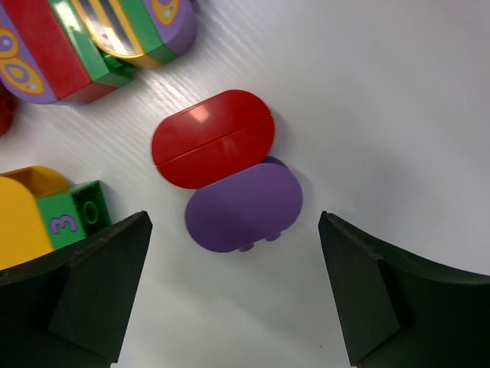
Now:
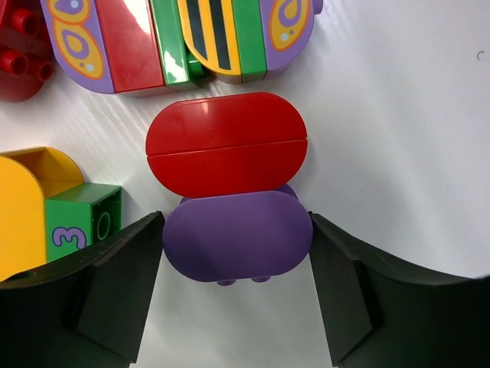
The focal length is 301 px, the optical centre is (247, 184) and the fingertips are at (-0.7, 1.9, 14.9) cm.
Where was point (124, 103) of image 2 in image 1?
[77, 111]
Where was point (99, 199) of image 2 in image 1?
[78, 190]
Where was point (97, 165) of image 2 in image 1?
[75, 168]
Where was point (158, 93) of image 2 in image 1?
[99, 95]
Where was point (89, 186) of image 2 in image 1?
[73, 186]
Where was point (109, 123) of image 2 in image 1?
[73, 132]
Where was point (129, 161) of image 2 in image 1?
[98, 158]
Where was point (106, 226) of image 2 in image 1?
[94, 211]
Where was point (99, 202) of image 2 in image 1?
[77, 192]
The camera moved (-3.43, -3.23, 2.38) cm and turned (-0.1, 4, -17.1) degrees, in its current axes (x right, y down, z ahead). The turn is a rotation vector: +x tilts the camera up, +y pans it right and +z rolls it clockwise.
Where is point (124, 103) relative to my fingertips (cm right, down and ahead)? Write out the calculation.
In image 1: (77, 111)
Lens distortion: small
With the camera's turn undone = (77, 111) rotated by (0.1, -4, 17.1) degrees = (79, 56)
Shift in y = 56 − 103 = -47 px
Pixels from centre = 56 − 184 = -128 px
Depth = (focal length × move down − pixels from centre × move ahead) ÷ shift = (301 × (-3.23) − (-128) × 2.38) ÷ (-47) = (-972.23 − (-304.64)) ÷ (-47) = -667.59 ÷ (-47) = 14.2 cm
Right of the camera = (x − centre x) × depth ÷ focal length = (124 − 247) × 14.2 ÷ 301 = -5.8 cm
Down from the camera = (y − centre y) × depth ÷ focal length = (103 − 184) × 14.2 ÷ 301 = -3.8 cm
From the fingertips = (right, down, depth) − fingertips = (-5.8, -3.8, 14.2) − (-0.7, 1.9, 14.9) = (-5.1, -5.7, -0.7) cm
Between the fingers? no
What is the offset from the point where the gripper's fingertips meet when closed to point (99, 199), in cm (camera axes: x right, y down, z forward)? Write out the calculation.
In image 1: (78, 190)
Lens distortion: small
With the camera's turn undone = (78, 190) rotated by (0.1, -4, 17.1) degrees = (56, 134)
Shift in y = 134 − 199 = -65 px
Pixels from centre = 134 − 184 = -50 px
Depth = (focal length × move down − pixels from centre × move ahead) ÷ shift = (301 × (-3.23) − (-50) × 2.38) ÷ (-65) = (-972.23 − (-119)) ÷ (-65) = -853.23 ÷ (-65) = 13.1 cm
Right of the camera = (x − centre x) × depth ÷ focal length = (99 − 247) × 13.1 ÷ 301 = -6.4 cm
Down from the camera = (y − centre y) × depth ÷ focal length = (199 − 184) × 13.1 ÷ 301 = 0.7 cm
From the fingertips = (right, down, depth) − fingertips = (-6.4, 0.7, 13.1) − (-0.7, 1.9, 14.9) = (-5.7, -1.2, -1.8) cm
Between the fingers? no
